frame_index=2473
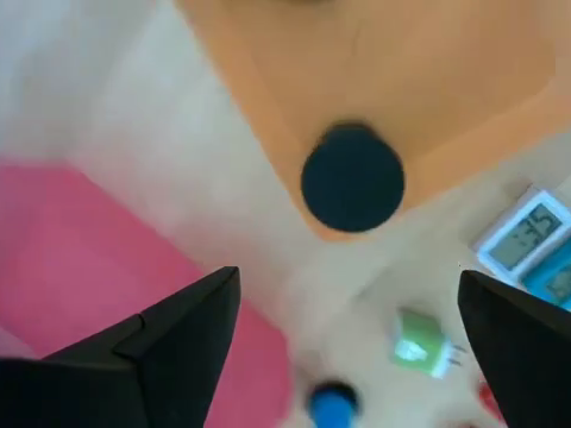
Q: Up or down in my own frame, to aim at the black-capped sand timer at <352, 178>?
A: Up.
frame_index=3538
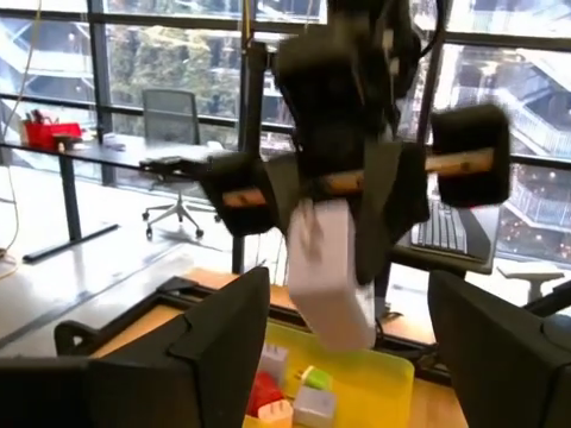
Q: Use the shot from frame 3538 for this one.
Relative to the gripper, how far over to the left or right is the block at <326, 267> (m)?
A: Left by 0.004 m.
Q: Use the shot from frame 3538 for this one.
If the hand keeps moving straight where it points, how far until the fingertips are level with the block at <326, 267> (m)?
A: Approximately 0.055 m.
